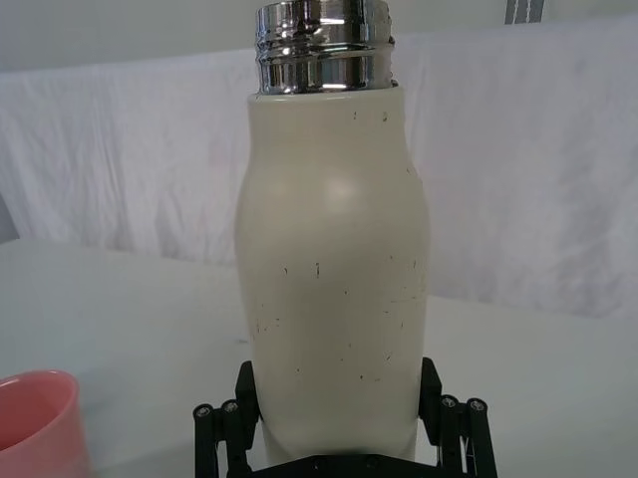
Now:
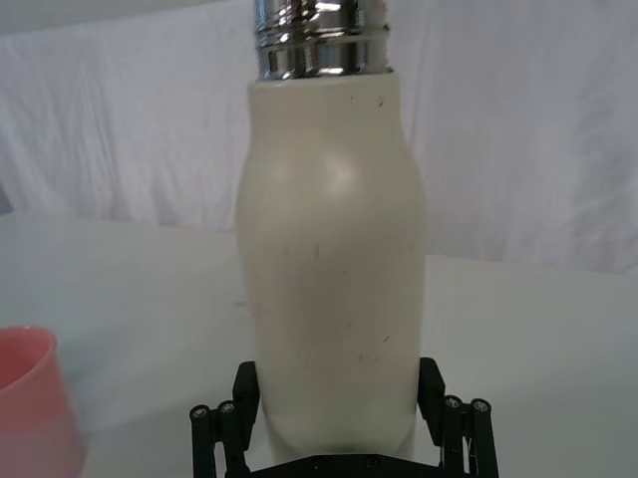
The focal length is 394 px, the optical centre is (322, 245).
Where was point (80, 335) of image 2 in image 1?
[88, 369]
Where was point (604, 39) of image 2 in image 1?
[584, 104]
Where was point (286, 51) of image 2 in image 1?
moved
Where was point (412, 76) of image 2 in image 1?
[409, 127]
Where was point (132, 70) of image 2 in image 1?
[143, 108]
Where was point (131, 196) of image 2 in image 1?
[135, 226]
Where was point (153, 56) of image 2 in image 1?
[164, 97]
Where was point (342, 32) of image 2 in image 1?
moved
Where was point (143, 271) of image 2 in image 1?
[147, 304]
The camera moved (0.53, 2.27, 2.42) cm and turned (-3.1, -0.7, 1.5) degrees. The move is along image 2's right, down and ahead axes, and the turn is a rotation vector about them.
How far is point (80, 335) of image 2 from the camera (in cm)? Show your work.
Match in image 1: (88, 369)
Lens distortion: small
Without the rotation = (88, 369) rotated by (3.1, 0.7, -1.5) degrees = (101, 351)
Disparity in x = 101 - 80 = 21 px
Pixels from centre = 101 - 322 = -221 px
Depth = (focal length × move right - pixels from centre × move ahead) / disparity = (394 × 0.53 - (-221) × 2.42) / 21 = (208.82 - (-534.82)) / 21 = 743.64 / 21 = 35.4 cm
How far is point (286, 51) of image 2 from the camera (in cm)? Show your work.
Match in image 1: it moved, so can't triangulate
Estimated depth ≈ 10.5 cm
